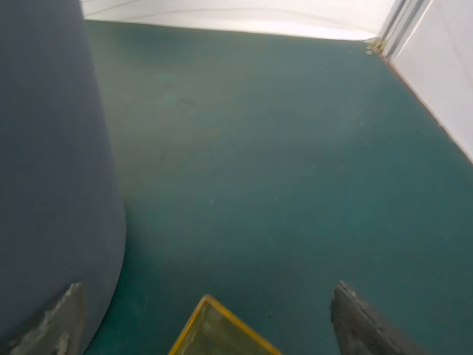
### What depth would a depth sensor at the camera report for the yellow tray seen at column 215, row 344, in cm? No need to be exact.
13

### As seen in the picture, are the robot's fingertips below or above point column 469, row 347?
above

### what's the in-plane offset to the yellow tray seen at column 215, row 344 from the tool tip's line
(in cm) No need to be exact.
right: 0, down: 5

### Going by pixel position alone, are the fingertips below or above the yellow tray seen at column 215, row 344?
above

